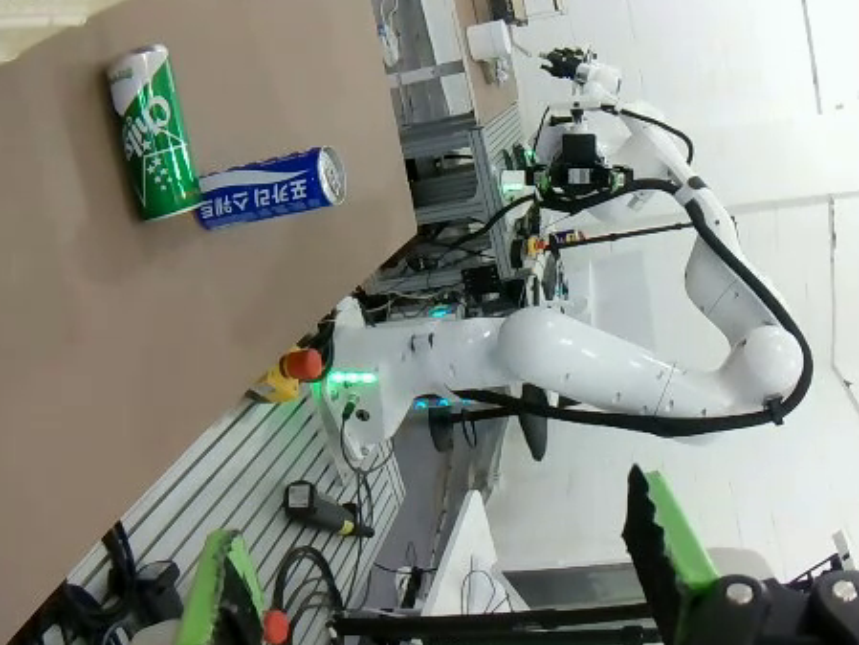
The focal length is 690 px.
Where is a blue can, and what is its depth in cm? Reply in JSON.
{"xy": [303, 180], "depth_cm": 55.8}
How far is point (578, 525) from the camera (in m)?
3.57
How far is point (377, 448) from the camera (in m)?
1.13
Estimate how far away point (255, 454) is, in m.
0.87
